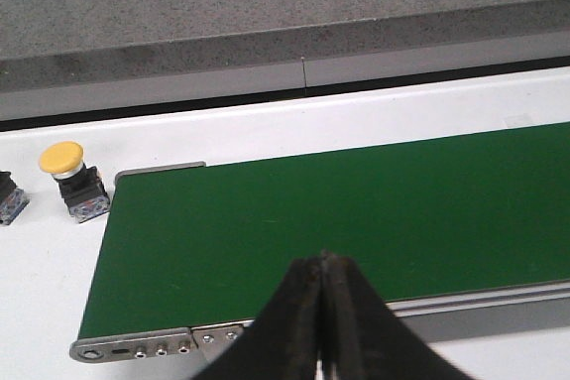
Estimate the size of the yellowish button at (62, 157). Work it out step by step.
Physical size ≈ 3.8 cm
Endpoints: (40, 157), (82, 157)
Apparent size = 82 - 40 = 42 px
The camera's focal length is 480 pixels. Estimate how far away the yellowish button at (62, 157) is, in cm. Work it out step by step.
Depth = focal length * physical size / apparent size = 480 * 3.8 / 42 = 43.4 cm
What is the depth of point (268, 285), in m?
0.340
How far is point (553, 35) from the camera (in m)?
0.559
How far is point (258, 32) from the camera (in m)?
0.514
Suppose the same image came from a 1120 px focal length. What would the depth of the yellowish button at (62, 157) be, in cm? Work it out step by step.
Depth = focal length * physical size / apparent size = 1120 * 3.8 / 42 = 101.3 cm
